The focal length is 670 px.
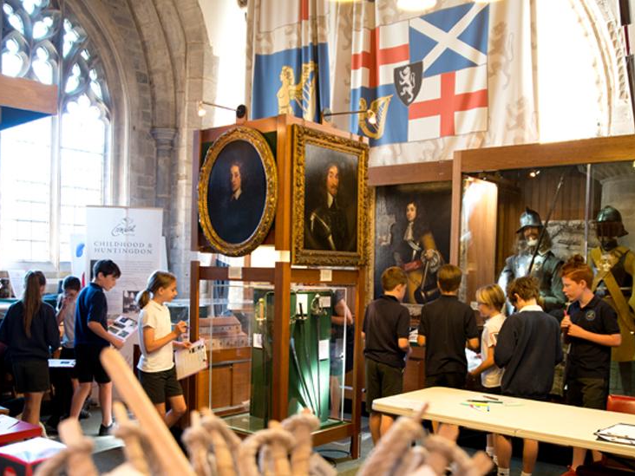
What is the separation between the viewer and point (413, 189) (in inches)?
280

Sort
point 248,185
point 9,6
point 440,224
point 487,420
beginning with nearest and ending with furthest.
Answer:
1. point 487,420
2. point 248,185
3. point 440,224
4. point 9,6

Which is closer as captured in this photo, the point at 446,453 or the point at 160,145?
the point at 446,453

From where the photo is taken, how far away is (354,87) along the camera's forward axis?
8.02 m

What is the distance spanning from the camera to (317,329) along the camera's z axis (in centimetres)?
546

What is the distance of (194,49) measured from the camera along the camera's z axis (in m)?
11.2

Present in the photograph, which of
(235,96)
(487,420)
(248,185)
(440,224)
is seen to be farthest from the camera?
(235,96)

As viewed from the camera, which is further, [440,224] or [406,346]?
[440,224]

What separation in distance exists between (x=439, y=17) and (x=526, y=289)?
12.6 ft

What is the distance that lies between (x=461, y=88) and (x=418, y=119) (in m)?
0.60

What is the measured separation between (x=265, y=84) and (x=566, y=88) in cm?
515

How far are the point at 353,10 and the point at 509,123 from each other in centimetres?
263

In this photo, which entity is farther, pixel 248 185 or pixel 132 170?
pixel 132 170

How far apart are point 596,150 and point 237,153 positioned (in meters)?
2.89

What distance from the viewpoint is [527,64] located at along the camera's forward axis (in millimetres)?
6690

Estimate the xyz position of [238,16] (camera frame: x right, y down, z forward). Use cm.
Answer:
(-138, -390, 1184)

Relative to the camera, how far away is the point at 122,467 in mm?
826

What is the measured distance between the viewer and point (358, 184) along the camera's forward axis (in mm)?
5622

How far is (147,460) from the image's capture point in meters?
0.85

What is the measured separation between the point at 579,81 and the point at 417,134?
528cm

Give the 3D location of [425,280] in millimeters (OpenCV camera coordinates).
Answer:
(1135, 447, 7084)

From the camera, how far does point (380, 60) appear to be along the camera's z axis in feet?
25.8

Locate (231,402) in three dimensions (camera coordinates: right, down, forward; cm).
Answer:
(-70, 135, 550)
